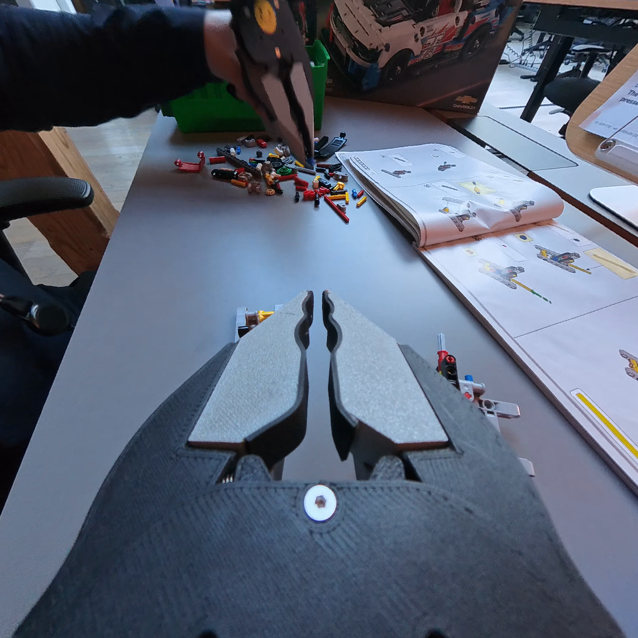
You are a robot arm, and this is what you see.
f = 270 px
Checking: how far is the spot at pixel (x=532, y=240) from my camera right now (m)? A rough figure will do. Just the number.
0.30

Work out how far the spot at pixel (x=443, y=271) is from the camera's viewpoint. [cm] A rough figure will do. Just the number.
27

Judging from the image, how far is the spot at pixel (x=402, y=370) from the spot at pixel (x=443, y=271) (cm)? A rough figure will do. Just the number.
22

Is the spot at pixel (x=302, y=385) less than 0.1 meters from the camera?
yes

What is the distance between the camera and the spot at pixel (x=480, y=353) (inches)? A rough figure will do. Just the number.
8

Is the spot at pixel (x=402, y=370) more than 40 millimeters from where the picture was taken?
yes

